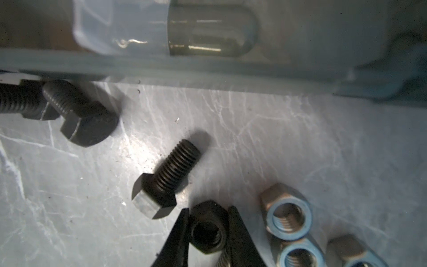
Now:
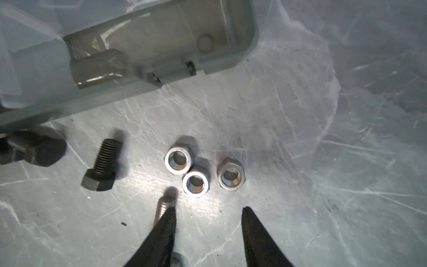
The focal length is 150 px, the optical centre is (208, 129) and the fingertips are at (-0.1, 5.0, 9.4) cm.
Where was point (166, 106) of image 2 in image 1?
[289, 123]
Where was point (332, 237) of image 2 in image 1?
out of view
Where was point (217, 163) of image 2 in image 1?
[332, 235]
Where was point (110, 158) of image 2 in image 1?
[181, 172]
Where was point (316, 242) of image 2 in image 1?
out of view
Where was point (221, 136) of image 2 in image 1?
[357, 201]
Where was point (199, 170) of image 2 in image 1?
[309, 240]
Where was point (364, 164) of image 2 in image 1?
out of view
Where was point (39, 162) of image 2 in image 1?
[78, 139]
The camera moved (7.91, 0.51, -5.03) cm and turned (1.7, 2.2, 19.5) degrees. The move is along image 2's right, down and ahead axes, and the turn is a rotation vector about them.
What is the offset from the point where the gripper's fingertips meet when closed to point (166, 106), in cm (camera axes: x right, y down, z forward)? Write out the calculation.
Match in image 1: (289, 123)
Lens distortion: small
Without the rotation = (289, 123) rotated by (-1.7, -2.2, -19.5) degrees = (276, 102)
Parallax in x = 276 − 166 = 110 px
Pixels from centre = 276 − 208 = 68 px
Depth = (focal length × move right − pixels from centre × move ahead) ÷ parallax = (150 × 7.91 − 68 × (-5.03)) ÷ 110 = (1186.5 − (-342.04)) ÷ 110 = 1528.54 ÷ 110 = 13.9 cm
Right of the camera = (x − centre x) × depth ÷ focal length = (166 − 208) × 13.9 ÷ 150 = -3.9 cm
Down from the camera = (y − centre y) × depth ÷ focal length = (106 − 129) × 13.9 ÷ 150 = -2.1 cm
From the fingertips = (right, down, depth) − fingertips = (-3.9, -2.1, 13.9) − (-0.1, 5.0, 9.4) = (-3.8, -7.1, 4.5) cm
Between the fingers? no
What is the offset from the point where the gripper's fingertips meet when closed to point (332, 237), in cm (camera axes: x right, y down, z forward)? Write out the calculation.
Match in image 1: out of view, so can't triangulate
Depth by eye ≈ 14.6 cm
Right of the camera ≈ 12.1 cm
Down from the camera ≈ 9.9 cm
From the fingertips = (right, down, depth) − fingertips = (12.1, 9.9, 14.6) − (-0.1, 5.0, 9.4) = (12.2, 4.9, 5.2) cm
Between the fingers? no
